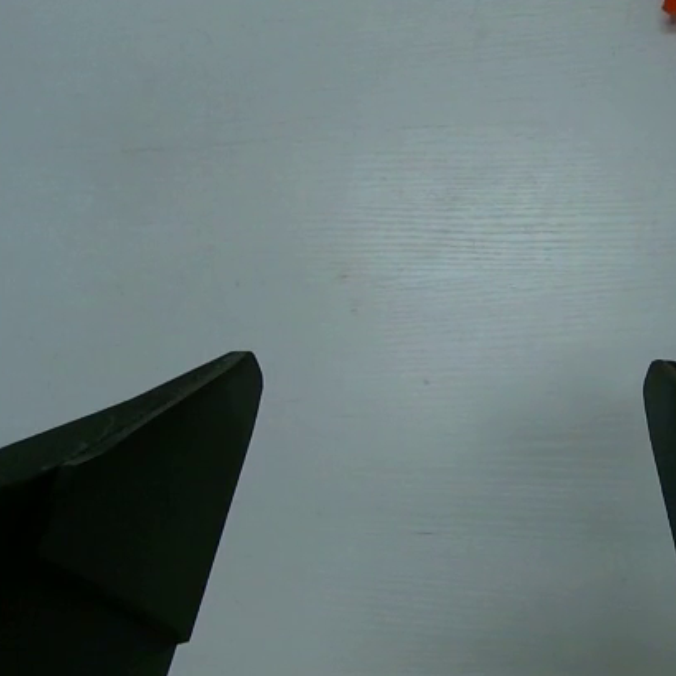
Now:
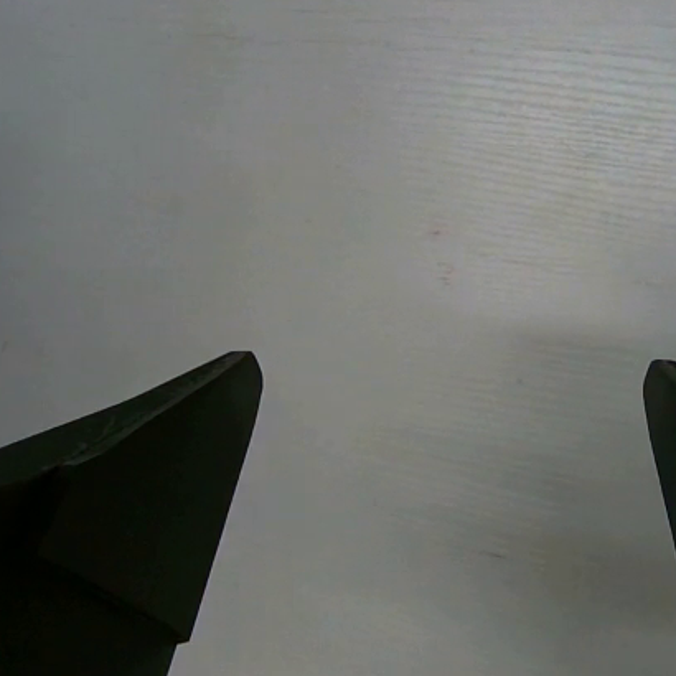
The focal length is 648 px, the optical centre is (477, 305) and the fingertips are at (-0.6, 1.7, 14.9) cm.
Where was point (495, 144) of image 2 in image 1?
[381, 201]
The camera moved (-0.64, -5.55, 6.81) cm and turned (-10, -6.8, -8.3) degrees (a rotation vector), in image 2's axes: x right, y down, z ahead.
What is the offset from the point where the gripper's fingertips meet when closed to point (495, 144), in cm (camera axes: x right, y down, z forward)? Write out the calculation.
Match in image 1: (381, 201)
Lens distortion: small
With the camera's turn undone = (381, 201) rotated by (10, 6.8, 8.3) degrees = (481, 74)
Parallax in y = 74 - 144 = -70 px
Pixels from centre = 74 - 305 = -231 px
Depth = (focal length * move down - pixels from centre * move ahead) / parallax = (648 * (-5.55) - (-231) * 6.81) / (-70) = (-3596.4 - (-1573.11)) / (-70) = -2023.29 / (-70) = 28.9 cm
Right of the camera = (x - centre x) * depth / focal length = (495 - 477) * 28.9 / 648 = 0.8 cm
Down from the camera = (y - centre y) * depth / focal length = (144 - 305) * 28.9 / 648 = -7.2 cm
From the fingertips = (right, down, depth) - fingertips = (0.8, -7.2, 28.9) - (-0.6, 1.7, 14.9) = (1.4, -8.9, 14.0) cm
Between the fingers? no
